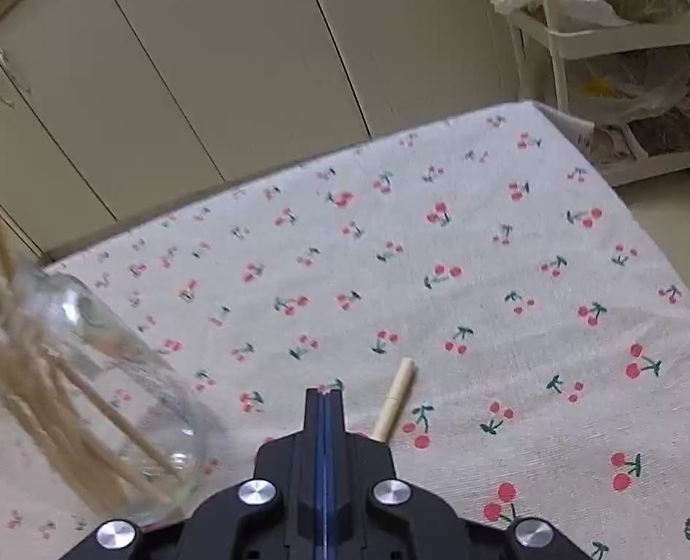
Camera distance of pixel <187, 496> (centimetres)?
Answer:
17.7cm from the camera.
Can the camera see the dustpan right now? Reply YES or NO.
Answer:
NO
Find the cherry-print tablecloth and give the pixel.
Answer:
<540, 331>
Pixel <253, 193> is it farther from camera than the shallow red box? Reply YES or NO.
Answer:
This photo doesn't show any shallow red box.
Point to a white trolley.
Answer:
<638, 39>
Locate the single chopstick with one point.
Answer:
<394, 401>
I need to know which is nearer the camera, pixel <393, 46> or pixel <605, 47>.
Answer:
Going with pixel <605, 47>.
